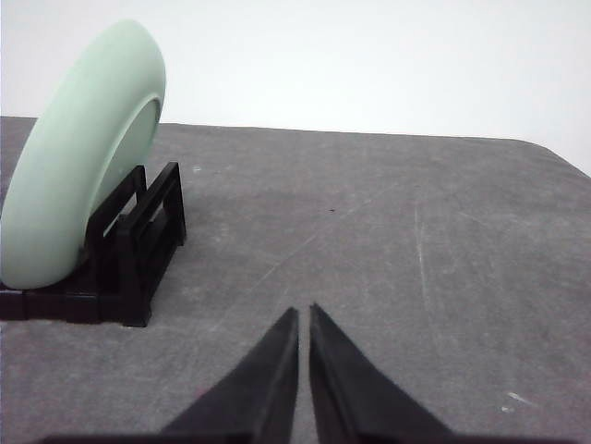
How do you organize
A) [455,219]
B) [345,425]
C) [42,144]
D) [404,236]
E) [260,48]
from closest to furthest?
[345,425] → [42,144] → [404,236] → [455,219] → [260,48]

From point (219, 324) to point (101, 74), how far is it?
178mm

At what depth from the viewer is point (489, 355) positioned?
0.290 meters

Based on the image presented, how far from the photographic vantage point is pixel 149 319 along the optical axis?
0.303 meters

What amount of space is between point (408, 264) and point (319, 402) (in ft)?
0.976

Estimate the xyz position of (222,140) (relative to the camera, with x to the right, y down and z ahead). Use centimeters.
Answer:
(-12.6, -12.5, 64.6)

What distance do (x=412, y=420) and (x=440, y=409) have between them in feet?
0.680

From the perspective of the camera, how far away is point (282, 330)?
0.351 feet

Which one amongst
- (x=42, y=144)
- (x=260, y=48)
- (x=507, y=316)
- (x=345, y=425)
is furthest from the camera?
(x=260, y=48)

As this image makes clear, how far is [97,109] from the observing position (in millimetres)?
223

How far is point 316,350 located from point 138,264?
0.692 ft

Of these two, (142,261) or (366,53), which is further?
(366,53)

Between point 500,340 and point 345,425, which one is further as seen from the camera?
point 500,340

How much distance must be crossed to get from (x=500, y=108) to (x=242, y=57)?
0.436 meters

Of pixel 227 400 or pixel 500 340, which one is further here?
pixel 500 340

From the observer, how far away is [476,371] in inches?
10.94

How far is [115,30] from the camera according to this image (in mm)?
239

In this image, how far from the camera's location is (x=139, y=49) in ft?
0.833

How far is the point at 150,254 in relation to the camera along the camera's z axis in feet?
1.019

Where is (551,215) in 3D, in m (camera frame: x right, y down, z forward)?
(0.288, -0.007, 0.488)

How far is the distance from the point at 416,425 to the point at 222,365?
22.2 cm

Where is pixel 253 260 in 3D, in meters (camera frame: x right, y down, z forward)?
(-0.045, 0.035, 0.374)

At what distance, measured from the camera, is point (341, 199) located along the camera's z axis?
0.493 m
